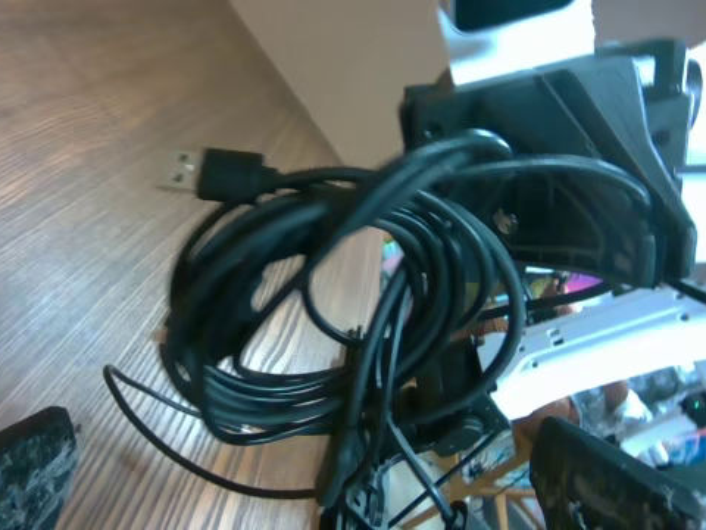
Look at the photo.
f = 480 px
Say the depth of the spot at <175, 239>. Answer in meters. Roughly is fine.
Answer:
0.41 m
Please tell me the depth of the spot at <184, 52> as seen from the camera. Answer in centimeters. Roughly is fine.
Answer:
56 cm
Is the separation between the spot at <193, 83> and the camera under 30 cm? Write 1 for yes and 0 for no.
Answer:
0
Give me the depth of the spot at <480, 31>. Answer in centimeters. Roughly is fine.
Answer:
17 cm
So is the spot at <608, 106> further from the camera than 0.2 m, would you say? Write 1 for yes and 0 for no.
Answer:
0
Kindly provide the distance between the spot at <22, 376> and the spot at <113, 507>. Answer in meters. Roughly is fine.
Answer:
0.09 m
